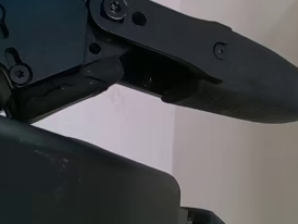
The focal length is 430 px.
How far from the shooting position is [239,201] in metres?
0.641

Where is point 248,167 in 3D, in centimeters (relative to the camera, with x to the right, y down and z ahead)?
(14.8, 8.2, 64.9)

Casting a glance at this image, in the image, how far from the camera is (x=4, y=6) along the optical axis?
77 mm

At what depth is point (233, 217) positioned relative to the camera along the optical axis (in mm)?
639

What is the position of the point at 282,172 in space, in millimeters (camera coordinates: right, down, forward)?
(195, 88, 638)

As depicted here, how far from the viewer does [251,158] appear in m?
0.651

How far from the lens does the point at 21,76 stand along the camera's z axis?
0.078 m

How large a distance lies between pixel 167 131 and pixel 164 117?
0.78 inches

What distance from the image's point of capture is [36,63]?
0.260ft

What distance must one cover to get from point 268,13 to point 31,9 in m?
0.734

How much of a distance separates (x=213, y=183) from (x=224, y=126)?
87 millimetres

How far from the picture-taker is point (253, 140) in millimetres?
656

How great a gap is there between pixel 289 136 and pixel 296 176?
60mm

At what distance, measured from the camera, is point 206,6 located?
79.1 cm

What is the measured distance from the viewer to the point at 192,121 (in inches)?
26.77

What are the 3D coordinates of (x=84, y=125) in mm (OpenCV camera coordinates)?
(-61, 12, 408)
